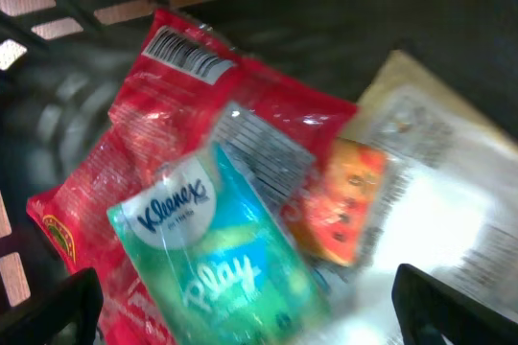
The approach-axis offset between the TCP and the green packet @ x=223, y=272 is 1 cm.
